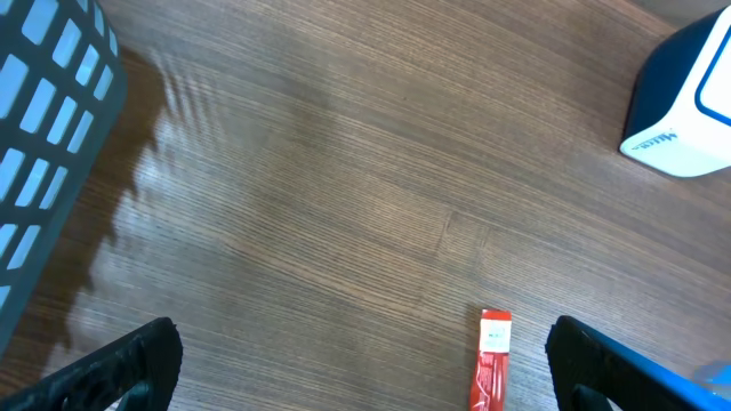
Query: Roughly how far is the point at x=626, y=276 from the point at x=347, y=380 in the actual scene? (in mm) Just the number.
Result: 272
Query: Roughly how far is the point at x=210, y=321 from the point at x=63, y=121 in the actual scene? (in mm) Just the number.
Result: 159
Query: Roughly how far is the point at x=486, y=353 from the point at x=152, y=378 in the actual scene? (in mm) Just the number.
Result: 278
Query: The point at x=152, y=378 further away than the point at x=210, y=321? (yes/no)
Result: no
Query: Which is nearer in depth, the point at x=347, y=380 or the point at x=626, y=276?
Result: point at x=347, y=380
Query: From the camera, how far is the point at x=486, y=353? (in mm) Just the number.
Result: 305
Query: How far into the scene is the point at x=63, y=121, counting from the camera? (in mm) Just the number.
Result: 203
